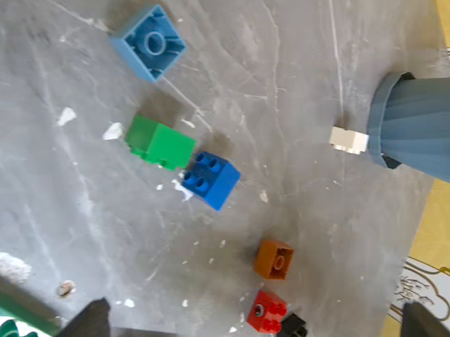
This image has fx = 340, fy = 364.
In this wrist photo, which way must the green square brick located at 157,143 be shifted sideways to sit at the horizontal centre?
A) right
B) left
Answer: A)
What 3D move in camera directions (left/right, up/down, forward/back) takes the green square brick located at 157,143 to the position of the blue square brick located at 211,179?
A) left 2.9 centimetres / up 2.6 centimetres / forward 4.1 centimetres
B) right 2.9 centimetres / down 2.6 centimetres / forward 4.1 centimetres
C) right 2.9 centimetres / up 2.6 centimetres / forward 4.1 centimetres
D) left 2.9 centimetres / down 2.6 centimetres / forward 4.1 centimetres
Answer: B)
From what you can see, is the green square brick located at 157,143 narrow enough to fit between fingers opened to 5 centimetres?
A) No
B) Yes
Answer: B)
